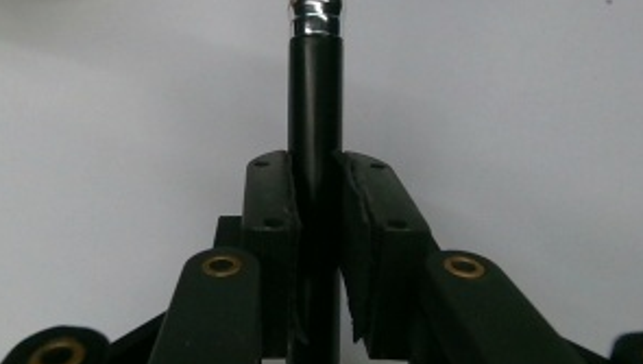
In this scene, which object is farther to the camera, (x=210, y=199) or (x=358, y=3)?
(x=358, y=3)

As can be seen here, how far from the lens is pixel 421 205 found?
0.145 m

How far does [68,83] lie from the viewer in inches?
6.55

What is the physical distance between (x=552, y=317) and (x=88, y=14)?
193 millimetres

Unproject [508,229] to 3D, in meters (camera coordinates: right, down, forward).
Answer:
(0.053, 0.014, 0.142)

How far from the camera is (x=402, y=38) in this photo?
0.573 feet

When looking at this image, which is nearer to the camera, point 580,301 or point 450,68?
point 580,301

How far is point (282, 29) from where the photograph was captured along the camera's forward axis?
17.7 centimetres

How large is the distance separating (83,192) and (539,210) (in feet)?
0.460

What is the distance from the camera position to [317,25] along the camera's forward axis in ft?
0.282

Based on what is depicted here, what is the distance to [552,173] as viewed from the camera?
150mm

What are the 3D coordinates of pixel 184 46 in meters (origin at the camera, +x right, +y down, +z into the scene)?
(-0.052, -0.051, 0.174)

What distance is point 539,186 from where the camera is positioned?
0.148 m

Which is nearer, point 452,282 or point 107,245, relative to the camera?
point 452,282

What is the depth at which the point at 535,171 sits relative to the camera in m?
0.151

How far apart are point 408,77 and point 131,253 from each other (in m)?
0.108

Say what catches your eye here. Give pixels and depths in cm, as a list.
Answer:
- makeup brush (314, 118): 8.7 cm

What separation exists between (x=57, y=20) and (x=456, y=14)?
0.513 ft
